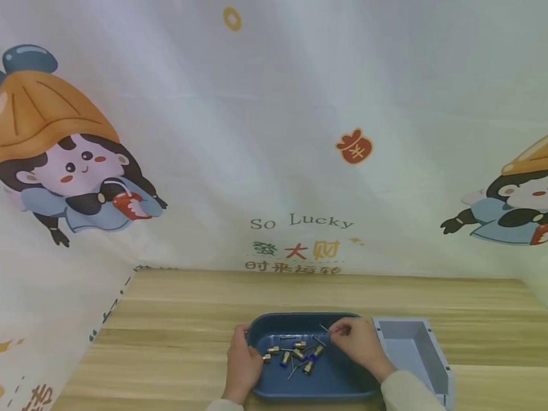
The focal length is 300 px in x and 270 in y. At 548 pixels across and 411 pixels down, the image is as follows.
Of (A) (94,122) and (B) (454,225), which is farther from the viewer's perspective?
(B) (454,225)

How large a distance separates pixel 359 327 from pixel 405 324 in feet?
0.579

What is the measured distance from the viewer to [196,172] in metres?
0.528

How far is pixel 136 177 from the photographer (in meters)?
0.556

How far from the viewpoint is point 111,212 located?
1.975 feet

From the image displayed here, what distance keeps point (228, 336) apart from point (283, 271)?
0.753 feet

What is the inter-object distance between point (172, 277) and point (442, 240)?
0.653 m

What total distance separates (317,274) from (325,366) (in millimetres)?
252

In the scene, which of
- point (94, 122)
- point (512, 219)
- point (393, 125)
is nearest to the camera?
point (393, 125)

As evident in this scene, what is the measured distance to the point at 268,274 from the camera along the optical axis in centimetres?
78.0

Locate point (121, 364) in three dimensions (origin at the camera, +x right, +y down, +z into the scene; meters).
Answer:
(-0.290, 0.338, 0.573)

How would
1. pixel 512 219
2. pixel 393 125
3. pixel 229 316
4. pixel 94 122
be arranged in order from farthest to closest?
pixel 229 316 → pixel 512 219 → pixel 94 122 → pixel 393 125

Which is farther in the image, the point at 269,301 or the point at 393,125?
the point at 269,301

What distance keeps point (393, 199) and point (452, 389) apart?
0.358 m

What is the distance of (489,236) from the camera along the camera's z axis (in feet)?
1.971

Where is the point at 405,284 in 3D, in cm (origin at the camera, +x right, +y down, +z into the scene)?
(33.3, 22.3, 73.7)

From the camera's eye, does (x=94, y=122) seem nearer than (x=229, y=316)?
Yes

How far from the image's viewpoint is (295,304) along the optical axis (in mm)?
671

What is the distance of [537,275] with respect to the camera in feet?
2.154

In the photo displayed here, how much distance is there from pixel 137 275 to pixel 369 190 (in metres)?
0.629

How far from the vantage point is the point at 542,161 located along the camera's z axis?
1.437 ft

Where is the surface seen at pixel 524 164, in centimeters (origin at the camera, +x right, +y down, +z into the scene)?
(39.0, -7.0, 44.7)

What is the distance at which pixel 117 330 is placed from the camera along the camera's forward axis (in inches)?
25.22
